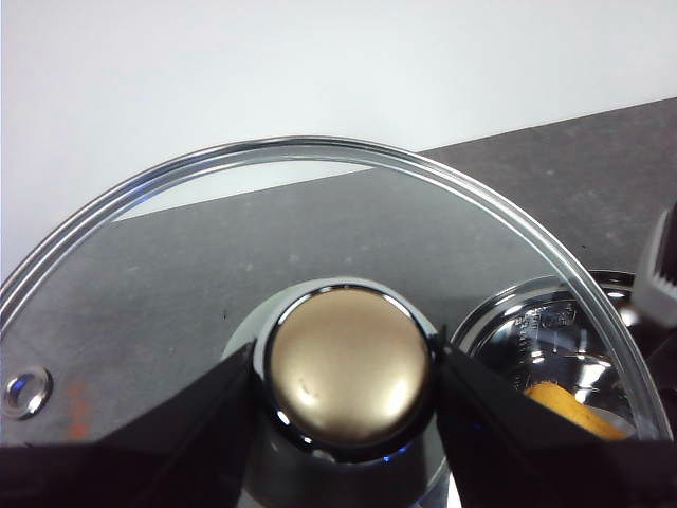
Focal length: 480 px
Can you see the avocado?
nope
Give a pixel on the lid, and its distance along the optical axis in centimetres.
<318, 223>, 74.0 cm
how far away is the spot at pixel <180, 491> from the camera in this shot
approximately 7.7 cm
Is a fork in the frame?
nope
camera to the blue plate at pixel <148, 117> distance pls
not in this picture
